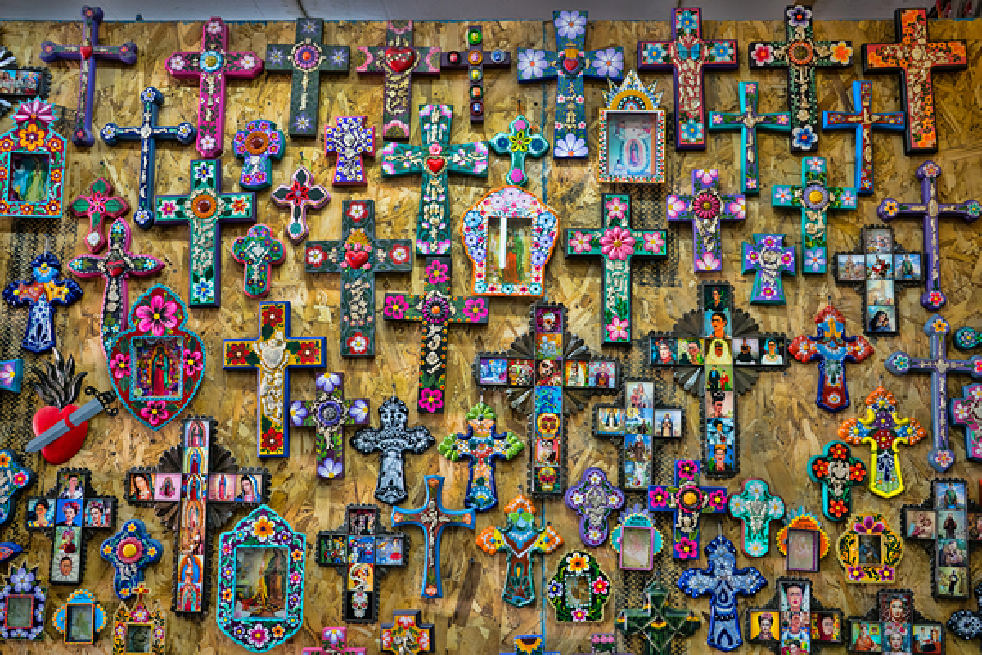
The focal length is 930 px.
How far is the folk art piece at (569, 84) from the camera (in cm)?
186.7
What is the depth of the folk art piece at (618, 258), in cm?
187.5
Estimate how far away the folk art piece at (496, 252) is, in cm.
187.8
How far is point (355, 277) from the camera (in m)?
1.85
